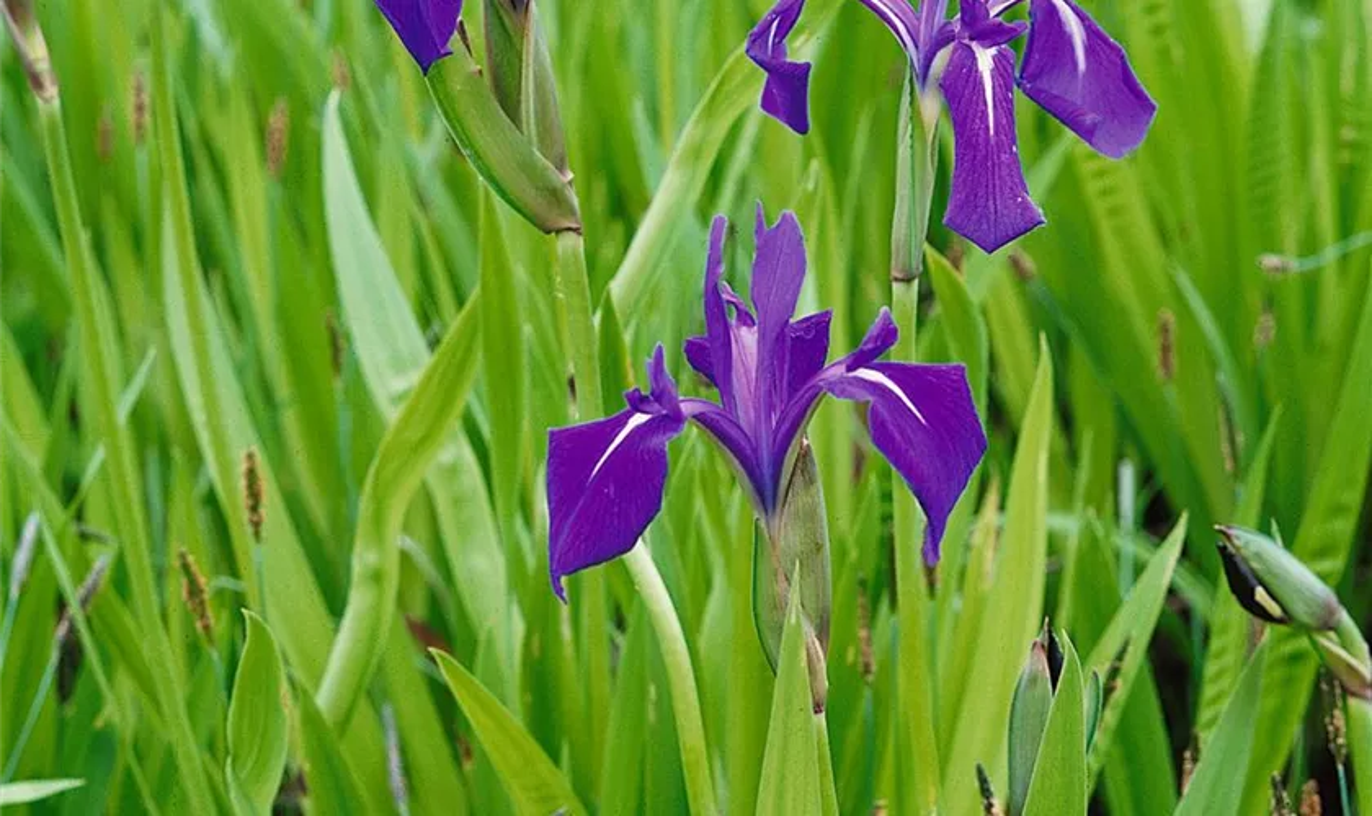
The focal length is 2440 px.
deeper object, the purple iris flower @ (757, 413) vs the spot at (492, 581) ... the spot at (492, 581)
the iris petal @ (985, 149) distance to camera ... 0.562 meters
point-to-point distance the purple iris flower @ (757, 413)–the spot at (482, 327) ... 0.165 meters
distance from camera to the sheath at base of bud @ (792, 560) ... 0.598 meters
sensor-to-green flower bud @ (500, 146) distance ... 0.610 meters
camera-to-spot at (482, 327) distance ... 0.740 meters
